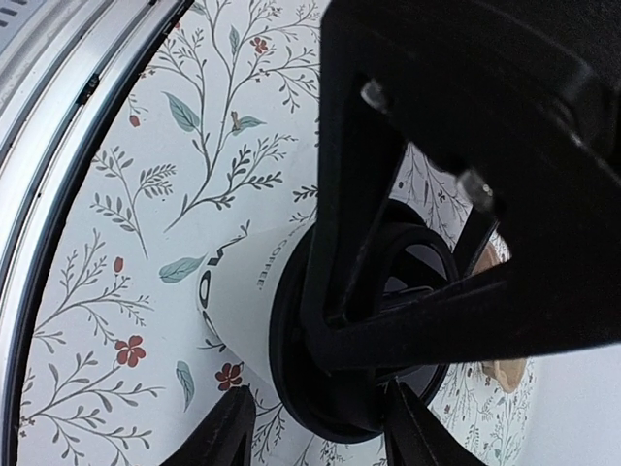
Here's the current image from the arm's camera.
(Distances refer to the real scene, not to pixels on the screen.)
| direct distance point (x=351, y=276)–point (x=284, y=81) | 0.216 m |
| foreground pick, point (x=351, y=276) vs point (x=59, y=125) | point (x=351, y=276) |
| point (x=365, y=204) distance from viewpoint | 0.066 m |
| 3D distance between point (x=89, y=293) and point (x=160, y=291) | 0.042 m |
